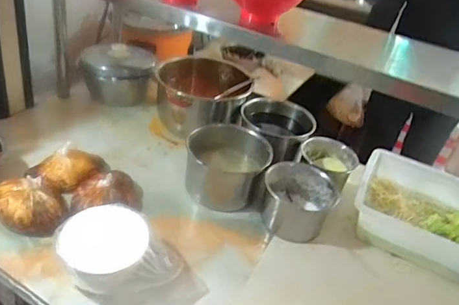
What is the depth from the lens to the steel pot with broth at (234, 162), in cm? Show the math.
Opposite edges: (228, 124), (229, 212)
Actual size across the line of sight: about 21.1 cm
Apparent size = sqrt((229 - 228)^2 + (212 - 124)^2) = 88 px
Focal length: about 410 px
Depth = focal length * actual size / apparent size = 410 * 21.1 / 88 = 98.3 cm
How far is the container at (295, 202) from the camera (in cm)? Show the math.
Opposite edges: (300, 162), (300, 242)
Actual size across the line of sight: about 18.2 cm
Apparent size = 242 - 162 = 80 px
Depth = focal length * actual size / apparent size = 410 * 18.2 / 80 = 93.3 cm
